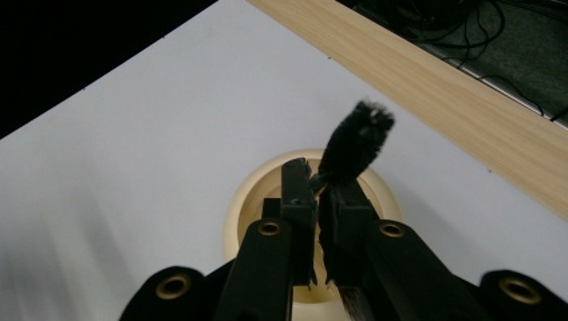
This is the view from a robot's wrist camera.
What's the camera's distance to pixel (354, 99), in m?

approximately 0.309 metres

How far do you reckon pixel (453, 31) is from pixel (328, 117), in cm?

approximately 135.3 centimetres

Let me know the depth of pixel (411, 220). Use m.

approximately 0.243 metres

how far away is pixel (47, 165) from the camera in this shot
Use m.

approximately 0.337 metres

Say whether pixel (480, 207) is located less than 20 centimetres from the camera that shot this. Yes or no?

no

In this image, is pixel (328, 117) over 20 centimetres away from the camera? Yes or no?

yes

